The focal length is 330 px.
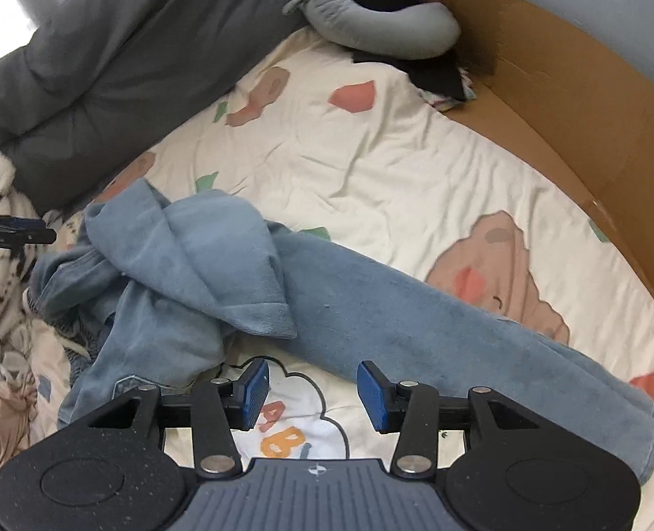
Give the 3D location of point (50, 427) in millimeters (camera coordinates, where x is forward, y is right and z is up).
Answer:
(357, -450, -252)

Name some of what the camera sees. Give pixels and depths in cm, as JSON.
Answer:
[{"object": "grey plush cushion", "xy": [390, 29], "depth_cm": 44.4}, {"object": "cream bedsheet", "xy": [367, 173], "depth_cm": 44.9}, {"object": "blue garment", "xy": [412, 312], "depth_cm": 32.9}]

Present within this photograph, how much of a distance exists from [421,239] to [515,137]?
288mm

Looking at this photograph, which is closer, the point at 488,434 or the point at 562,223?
the point at 488,434

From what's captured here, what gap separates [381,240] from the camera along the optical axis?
402mm

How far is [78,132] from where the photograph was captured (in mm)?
512

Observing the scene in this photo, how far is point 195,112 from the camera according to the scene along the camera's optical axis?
607 millimetres

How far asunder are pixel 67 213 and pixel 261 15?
0.592 m

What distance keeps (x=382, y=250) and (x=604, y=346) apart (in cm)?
30.1

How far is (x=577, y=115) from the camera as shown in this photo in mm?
363

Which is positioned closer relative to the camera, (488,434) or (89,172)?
(488,434)

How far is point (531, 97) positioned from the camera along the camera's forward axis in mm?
446

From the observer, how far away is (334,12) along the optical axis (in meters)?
0.446

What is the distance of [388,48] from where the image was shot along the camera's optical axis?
46.7 centimetres

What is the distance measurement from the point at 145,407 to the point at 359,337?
271 mm

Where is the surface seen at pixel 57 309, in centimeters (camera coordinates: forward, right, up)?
(32.5, -34.3, -4.9)

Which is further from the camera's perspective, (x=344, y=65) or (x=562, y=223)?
(x=344, y=65)

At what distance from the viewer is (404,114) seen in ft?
1.561
